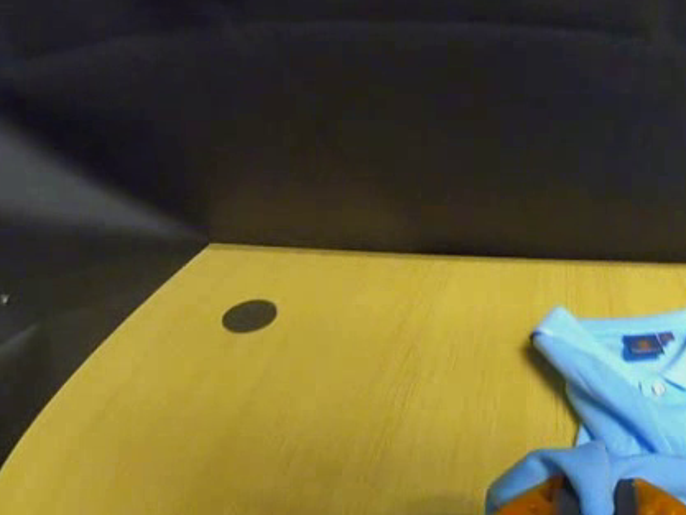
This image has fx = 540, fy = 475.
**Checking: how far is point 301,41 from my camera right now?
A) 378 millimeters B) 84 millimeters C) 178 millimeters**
A) 378 millimeters

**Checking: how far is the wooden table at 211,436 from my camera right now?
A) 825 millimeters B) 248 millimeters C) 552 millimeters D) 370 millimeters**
D) 370 millimeters

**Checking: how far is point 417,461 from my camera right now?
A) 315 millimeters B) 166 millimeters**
A) 315 millimeters

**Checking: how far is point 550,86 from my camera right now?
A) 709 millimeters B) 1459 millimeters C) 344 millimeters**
C) 344 millimeters

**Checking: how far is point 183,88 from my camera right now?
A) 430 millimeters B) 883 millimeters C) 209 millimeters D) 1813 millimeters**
A) 430 millimeters

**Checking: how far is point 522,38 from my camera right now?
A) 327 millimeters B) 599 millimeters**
A) 327 millimeters

